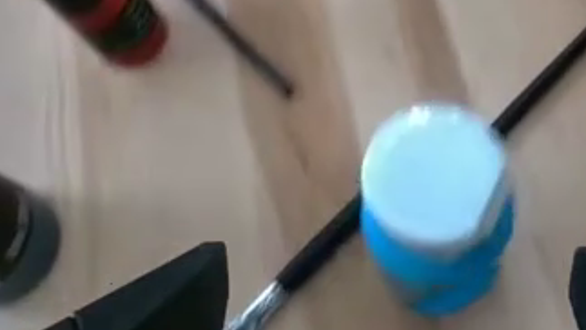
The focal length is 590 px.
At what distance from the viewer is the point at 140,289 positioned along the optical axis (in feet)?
0.286

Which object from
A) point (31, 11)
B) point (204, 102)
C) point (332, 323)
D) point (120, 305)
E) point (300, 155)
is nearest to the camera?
point (120, 305)

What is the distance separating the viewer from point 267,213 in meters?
0.221

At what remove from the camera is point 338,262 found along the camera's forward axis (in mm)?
206

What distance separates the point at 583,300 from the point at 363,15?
17.0 cm

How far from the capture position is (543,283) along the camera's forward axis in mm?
184

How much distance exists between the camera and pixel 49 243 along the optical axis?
235 millimetres

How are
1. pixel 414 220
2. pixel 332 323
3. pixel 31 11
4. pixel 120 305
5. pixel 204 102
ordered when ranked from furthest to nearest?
pixel 31 11
pixel 204 102
pixel 332 323
pixel 414 220
pixel 120 305

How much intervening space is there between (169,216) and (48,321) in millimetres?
60

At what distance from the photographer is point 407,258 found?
147mm

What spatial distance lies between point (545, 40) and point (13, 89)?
23.1cm

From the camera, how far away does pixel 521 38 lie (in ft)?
0.717

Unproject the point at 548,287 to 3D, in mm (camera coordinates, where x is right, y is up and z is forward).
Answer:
(83, -40, 183)

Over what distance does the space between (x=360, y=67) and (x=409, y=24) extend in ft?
0.089

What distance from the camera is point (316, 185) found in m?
0.219

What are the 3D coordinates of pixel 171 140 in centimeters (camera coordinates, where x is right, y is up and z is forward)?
(-4.9, 1.0, 24.5)

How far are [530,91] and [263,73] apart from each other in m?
0.105

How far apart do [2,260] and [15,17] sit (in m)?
0.138

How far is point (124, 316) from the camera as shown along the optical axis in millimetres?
78

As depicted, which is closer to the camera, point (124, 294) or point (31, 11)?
point (124, 294)

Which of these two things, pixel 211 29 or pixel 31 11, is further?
pixel 31 11

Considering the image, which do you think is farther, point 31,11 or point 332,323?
point 31,11

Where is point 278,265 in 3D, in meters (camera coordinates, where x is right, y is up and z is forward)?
(-0.005, -0.036, 0.212)
